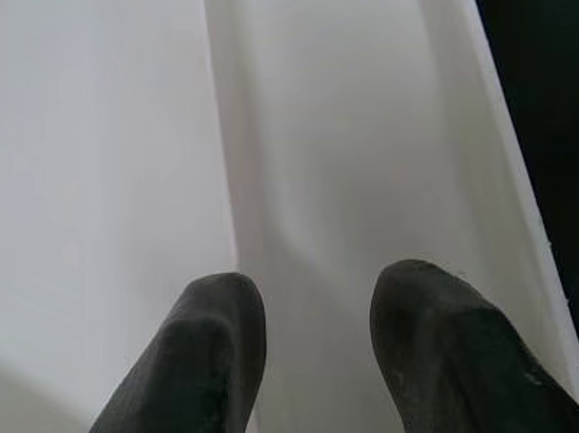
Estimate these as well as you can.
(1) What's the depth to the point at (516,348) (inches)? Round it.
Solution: 3 inches
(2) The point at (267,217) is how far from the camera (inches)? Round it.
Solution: 6 inches
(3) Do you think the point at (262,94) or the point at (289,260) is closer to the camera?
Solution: the point at (289,260)
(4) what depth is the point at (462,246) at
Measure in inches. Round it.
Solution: 5 inches
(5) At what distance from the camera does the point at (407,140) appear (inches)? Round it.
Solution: 6 inches
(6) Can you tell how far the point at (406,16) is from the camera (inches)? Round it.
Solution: 6 inches
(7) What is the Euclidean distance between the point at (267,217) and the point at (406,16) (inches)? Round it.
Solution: 3 inches
